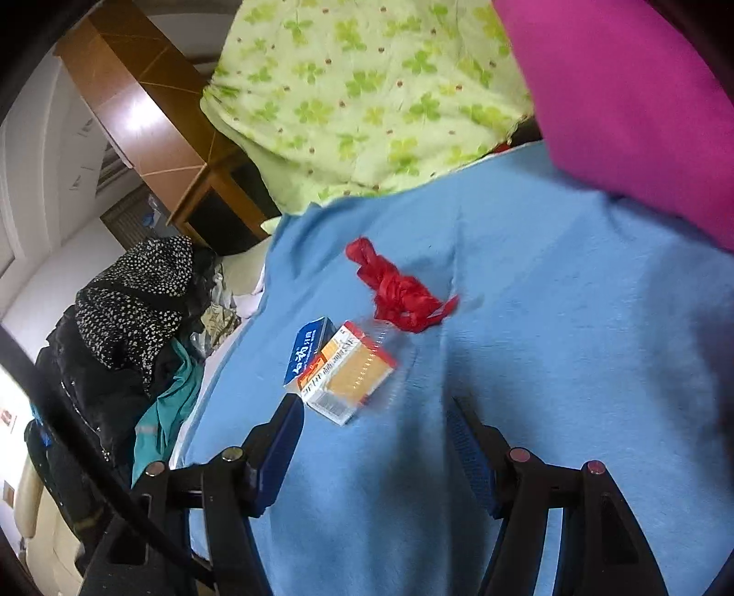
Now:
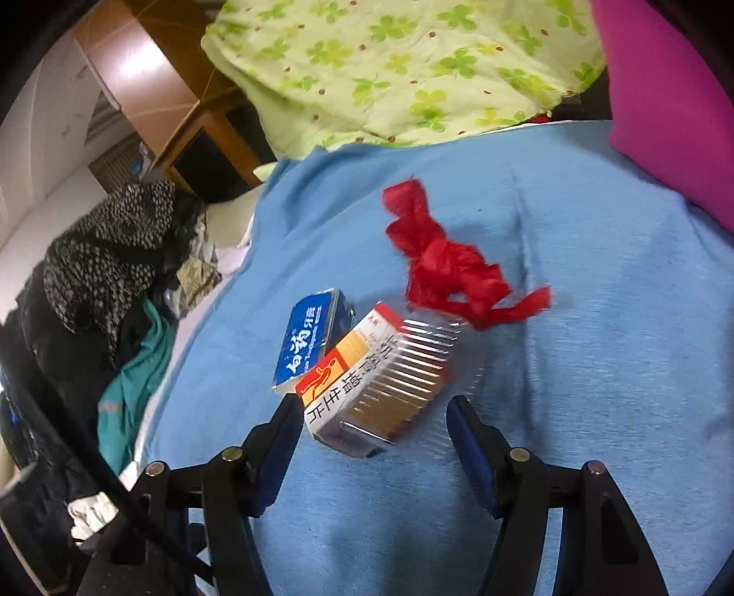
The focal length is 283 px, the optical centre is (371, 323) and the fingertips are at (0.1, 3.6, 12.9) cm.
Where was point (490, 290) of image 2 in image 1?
[421, 305]
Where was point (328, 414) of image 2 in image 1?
[315, 388]
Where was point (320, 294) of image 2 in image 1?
[314, 322]
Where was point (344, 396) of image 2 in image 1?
[324, 376]
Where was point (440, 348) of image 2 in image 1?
[380, 342]
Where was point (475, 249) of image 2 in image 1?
[412, 278]
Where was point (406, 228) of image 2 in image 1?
[369, 270]
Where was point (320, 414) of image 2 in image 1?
[310, 389]
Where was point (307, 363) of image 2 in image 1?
[305, 366]
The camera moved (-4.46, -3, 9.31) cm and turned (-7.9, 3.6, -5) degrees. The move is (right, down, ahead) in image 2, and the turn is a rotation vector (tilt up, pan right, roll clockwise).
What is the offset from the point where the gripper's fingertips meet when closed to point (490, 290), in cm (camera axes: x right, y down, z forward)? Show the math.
Same point in image 1: (421, 305)
Lens distortion: too large to triangulate
Depth by eye ~ 17.6 cm
Right of the camera ~ 7.9 cm
Down from the camera ~ -2.2 cm
From the fingertips = (right, down, depth) - fingertips = (7.9, -2.2, 17.6) - (0.1, 3.6, 12.9) = (7.8, -5.8, 4.7) cm
Between the fingers? no
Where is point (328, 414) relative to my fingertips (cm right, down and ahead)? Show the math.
Same point in image 1: (315, 388)
Lens distortion: small
With the camera's turn undone = (315, 388) rotated by (7.9, -3.6, 5) degrees = (294, 343)
Parallax in y = 343 - 414 = -71 px
Pixels from centre = 343 - 323 = 20 px
Depth = (focal length * move down - pixels from centre * move ahead) / parallax = (283 * (-3) - 20 * 9.31) / (-71) = (-849 - 186.2) / (-71) = -1035.2 / (-71) = 14.6 cm
Right of the camera ~ -2.3 cm
Down from the camera ~ 4.9 cm
From the fingertips = (right, down, depth) - fingertips = (-2.3, 4.9, 14.6) - (0.1, 3.6, 12.9) = (-2.4, 1.3, 1.7) cm
Between the fingers? maybe
